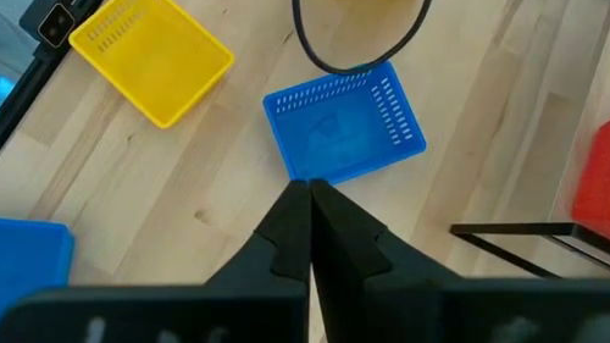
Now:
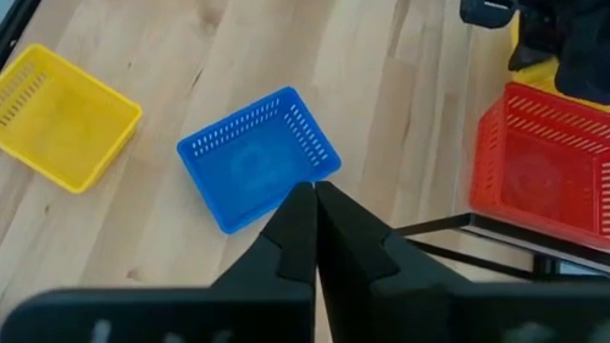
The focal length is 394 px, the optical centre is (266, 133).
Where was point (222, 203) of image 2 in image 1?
[295, 163]
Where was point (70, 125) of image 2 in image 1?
[161, 61]
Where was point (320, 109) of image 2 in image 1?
[409, 87]
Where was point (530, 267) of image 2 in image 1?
out of view
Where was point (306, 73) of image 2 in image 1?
[401, 49]
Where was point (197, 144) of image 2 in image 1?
[281, 101]
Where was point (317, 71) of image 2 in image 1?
[414, 47]
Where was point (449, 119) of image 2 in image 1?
[548, 122]
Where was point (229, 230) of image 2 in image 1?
hidden
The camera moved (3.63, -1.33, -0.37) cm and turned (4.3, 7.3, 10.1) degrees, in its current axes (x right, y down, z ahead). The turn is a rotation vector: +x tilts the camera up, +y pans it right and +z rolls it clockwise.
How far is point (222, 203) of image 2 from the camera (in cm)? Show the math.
In image 1: (295, 163)
Lens distortion: small
With the camera's turn undone = (295, 163) rotated by (-4.3, -7.3, -10.1) degrees = (252, 192)
Disparity in x = 252 − 222 = 30 px
Pixels from centre = 252 − 266 = -14 px
Depth = (focal length × move right − pixels from centre × move ahead) ÷ disparity = (394 × 3.63 − (-14) × (-0.37)) ÷ 30 = (1430.22 − 5.18) ÷ 30 = 1425.04 ÷ 30 = 47.5 cm
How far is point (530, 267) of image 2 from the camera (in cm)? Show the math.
In image 1: out of view, so can't triangulate
Estimated depth ≈ 49.8 cm
